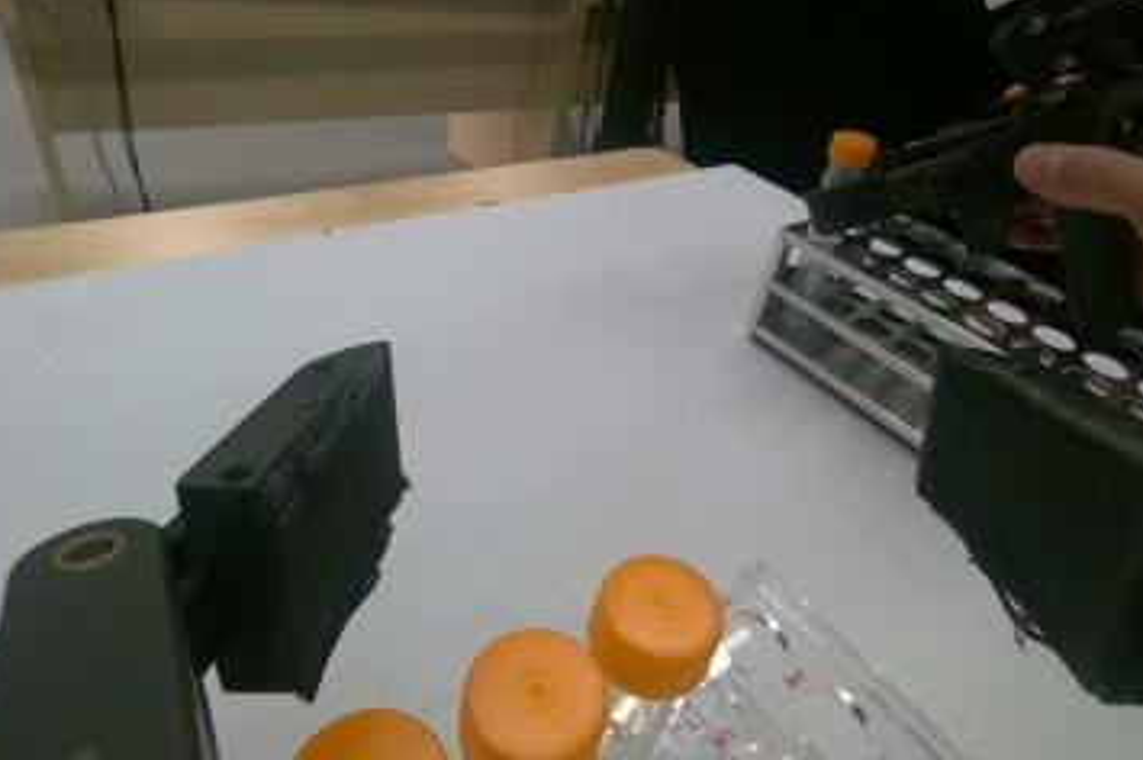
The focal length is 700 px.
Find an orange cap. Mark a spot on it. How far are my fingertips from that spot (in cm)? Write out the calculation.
Where the fingertips would meet: pixel (651, 385), depth ≈ 11.2 cm
Orange cap: pixel (658, 607), depth ≈ 11.2 cm
Forward = object depth - fingertip depth = 11.2 - 11.2 = 0.0 cm
Right of the fingertips ≈ 0.1 cm
Down from the fingertips ≈ 3.5 cm
Distance = √(forward² + right² + down²) = √(0.0² + 0.1² + 3.5²) = 3.5 cm
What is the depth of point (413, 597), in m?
0.244
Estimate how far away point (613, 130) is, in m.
1.619
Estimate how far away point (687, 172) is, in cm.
68.8
